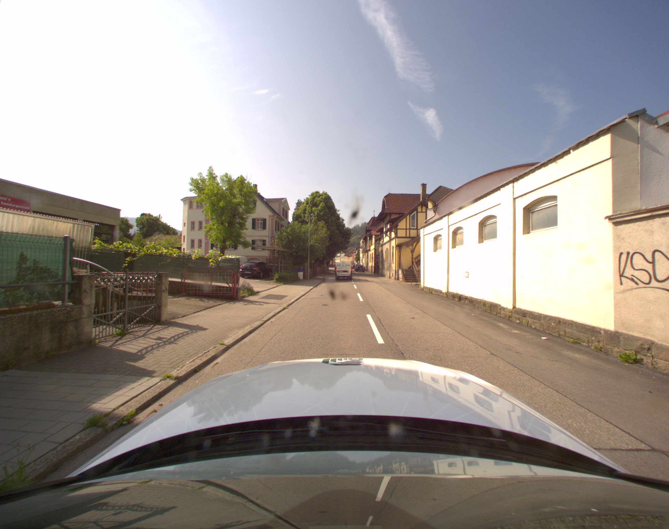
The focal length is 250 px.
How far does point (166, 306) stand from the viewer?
6.19 meters

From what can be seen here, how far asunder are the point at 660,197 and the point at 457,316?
4.75 meters

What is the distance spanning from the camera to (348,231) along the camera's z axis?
1672 inches

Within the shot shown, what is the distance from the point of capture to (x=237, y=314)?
731cm

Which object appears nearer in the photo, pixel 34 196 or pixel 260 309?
pixel 260 309

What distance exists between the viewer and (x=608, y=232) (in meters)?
4.55

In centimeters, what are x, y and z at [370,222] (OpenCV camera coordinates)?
(794, -1025, 6421)

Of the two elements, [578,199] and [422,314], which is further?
[422,314]

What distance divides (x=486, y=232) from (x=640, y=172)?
4.71 metres

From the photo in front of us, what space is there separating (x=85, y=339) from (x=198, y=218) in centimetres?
4022

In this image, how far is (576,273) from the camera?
5171mm

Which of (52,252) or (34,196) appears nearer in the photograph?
(52,252)

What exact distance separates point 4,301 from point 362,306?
8056 mm

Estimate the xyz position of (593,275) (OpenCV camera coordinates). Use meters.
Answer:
(4.91, 0.25, 4.84)

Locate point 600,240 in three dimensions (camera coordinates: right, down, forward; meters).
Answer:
(4.91, -0.42, 4.71)

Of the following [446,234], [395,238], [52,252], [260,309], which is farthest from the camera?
[395,238]

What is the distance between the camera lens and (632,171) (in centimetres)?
440

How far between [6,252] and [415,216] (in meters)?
27.3

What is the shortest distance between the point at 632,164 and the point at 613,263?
1.73 metres

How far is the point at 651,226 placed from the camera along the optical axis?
390 centimetres

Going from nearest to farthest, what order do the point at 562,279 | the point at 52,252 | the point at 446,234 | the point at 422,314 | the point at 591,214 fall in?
the point at 52,252 → the point at 591,214 → the point at 562,279 → the point at 422,314 → the point at 446,234

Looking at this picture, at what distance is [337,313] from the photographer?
7896mm

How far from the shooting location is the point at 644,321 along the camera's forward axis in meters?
3.99
